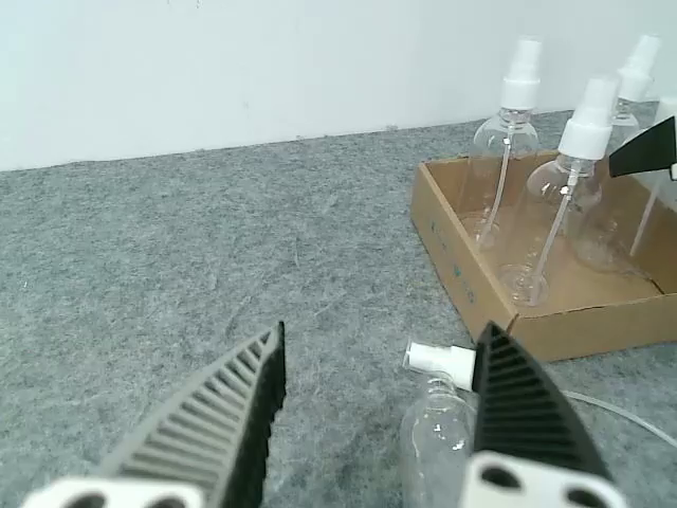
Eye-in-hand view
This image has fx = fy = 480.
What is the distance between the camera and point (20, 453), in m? 0.224 m
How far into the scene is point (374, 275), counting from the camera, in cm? 30.3 cm
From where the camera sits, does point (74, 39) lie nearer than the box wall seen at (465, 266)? no
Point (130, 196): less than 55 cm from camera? yes
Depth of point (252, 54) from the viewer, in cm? 38.8 cm
